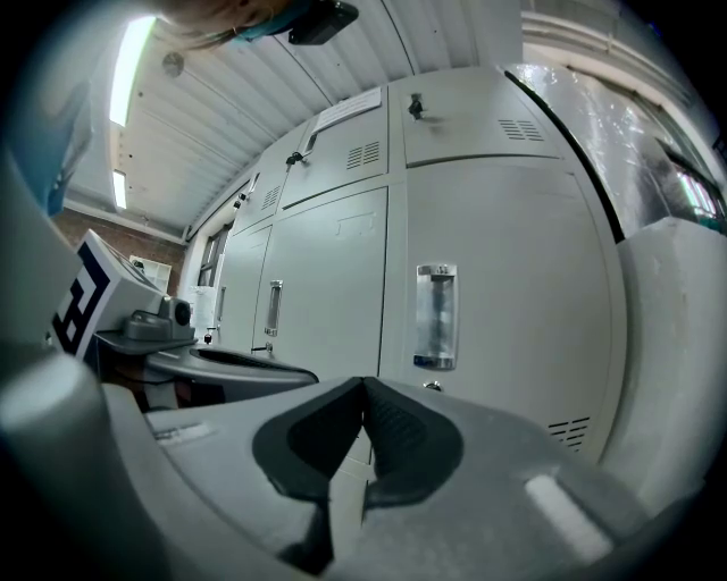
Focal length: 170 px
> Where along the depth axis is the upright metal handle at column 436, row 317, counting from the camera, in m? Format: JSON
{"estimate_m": 0.184}
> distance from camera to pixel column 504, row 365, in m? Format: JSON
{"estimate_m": 0.142}
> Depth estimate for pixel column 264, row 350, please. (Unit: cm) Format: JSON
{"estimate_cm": 30.9}
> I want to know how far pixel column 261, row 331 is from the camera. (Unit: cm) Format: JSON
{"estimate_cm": 32.0}
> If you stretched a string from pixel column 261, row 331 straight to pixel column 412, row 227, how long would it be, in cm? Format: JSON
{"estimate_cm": 34.1}
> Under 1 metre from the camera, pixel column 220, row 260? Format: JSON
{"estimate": false}
